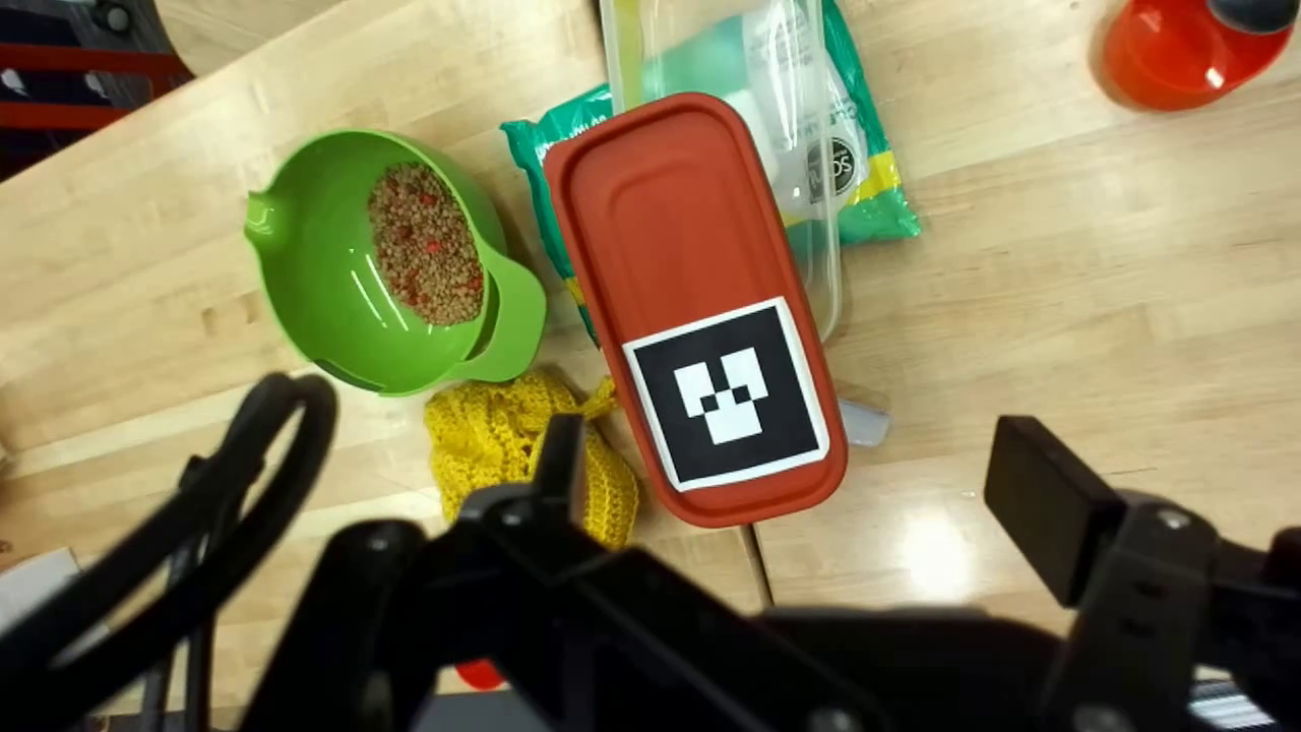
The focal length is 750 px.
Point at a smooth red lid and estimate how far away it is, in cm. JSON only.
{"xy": [681, 224], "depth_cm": 40.2}
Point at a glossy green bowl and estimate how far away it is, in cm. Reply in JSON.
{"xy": [325, 275], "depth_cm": 58.5}
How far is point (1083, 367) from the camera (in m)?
0.468
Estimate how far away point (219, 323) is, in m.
0.687
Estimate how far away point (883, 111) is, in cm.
46.8
